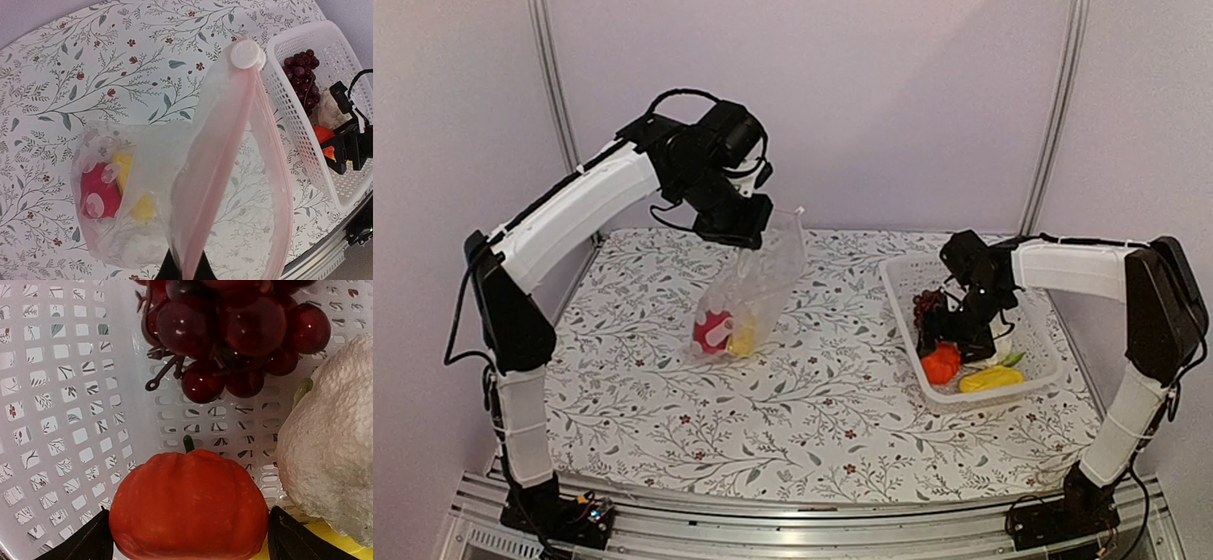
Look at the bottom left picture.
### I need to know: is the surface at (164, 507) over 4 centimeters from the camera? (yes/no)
Yes.

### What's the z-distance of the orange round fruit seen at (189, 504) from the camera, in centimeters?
I'd estimate 7.1 centimeters.

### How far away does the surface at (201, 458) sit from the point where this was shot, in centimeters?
It's about 9.2 centimeters away.

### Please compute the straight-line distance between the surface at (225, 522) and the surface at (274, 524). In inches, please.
About 1.3 inches apart.

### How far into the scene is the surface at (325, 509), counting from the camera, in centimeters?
Close to 6.8 centimeters.

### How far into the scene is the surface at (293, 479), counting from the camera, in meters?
0.075 meters from the camera.

